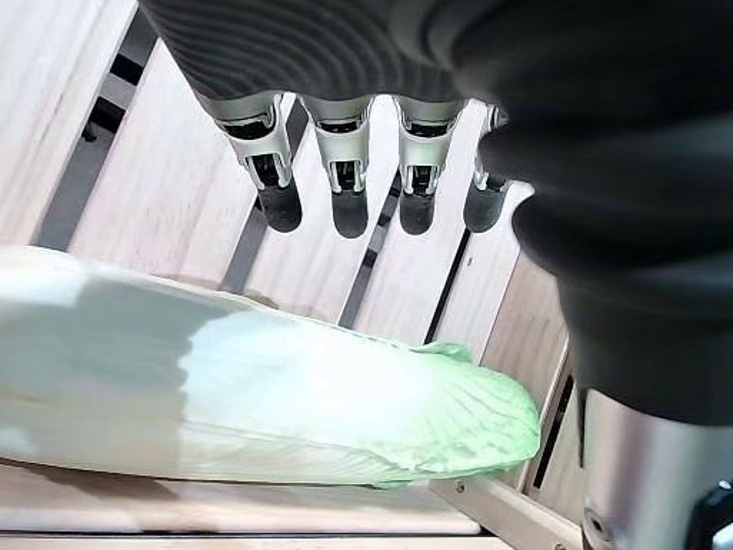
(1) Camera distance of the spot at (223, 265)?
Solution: 24.0 cm
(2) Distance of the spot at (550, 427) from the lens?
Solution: 28.5 cm
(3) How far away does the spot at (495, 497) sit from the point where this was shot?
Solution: 26.0 cm
